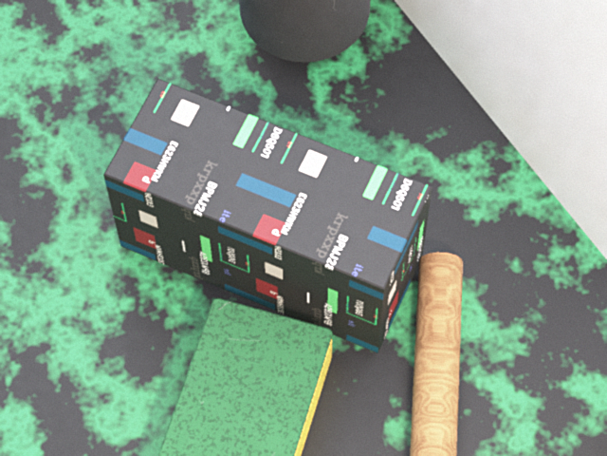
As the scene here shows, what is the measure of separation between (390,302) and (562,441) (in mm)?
124

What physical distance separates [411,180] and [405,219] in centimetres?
2.3

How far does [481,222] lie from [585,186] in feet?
0.229

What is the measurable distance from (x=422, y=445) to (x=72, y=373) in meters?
0.201

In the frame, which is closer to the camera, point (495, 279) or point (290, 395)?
point (290, 395)

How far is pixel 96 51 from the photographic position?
1.035 metres

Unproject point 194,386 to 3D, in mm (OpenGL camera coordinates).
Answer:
(-58, -85, -902)

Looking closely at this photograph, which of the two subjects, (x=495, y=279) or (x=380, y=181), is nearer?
(x=380, y=181)

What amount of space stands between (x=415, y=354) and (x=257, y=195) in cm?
13.0

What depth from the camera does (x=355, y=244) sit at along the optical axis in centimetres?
87.6

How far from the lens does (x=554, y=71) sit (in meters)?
0.901

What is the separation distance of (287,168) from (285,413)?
13.0 centimetres

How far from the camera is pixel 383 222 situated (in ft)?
2.892

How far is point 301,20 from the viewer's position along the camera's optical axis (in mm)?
989

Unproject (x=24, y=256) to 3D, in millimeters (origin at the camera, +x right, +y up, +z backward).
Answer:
(-162, -17, -975)

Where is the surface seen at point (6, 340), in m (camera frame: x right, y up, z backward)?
(-0.169, -0.064, -0.953)

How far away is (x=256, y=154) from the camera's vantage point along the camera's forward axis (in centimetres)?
89.9

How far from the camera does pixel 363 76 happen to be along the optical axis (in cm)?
102.7

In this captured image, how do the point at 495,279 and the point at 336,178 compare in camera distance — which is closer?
the point at 336,178

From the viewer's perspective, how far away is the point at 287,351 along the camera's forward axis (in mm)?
910

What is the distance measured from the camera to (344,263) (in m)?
0.872
